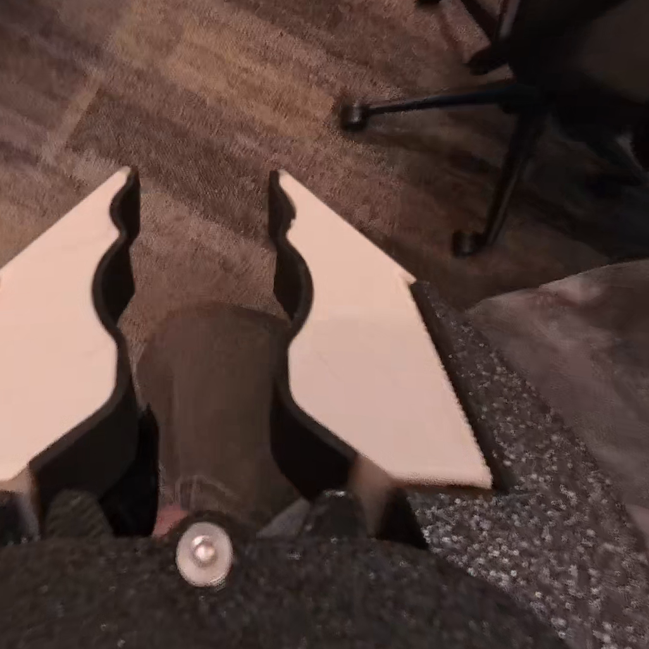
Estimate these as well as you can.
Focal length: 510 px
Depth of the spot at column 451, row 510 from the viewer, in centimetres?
6.9 centimetres, roughly.
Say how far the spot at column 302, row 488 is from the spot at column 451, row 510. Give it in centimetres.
Best guess: 2.4 centimetres.
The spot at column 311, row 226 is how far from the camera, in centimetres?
Around 10.8 centimetres.
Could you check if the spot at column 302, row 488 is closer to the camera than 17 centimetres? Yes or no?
yes
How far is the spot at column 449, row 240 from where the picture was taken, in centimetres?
128.2 centimetres, roughly.
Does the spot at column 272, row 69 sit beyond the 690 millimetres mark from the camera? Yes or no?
yes
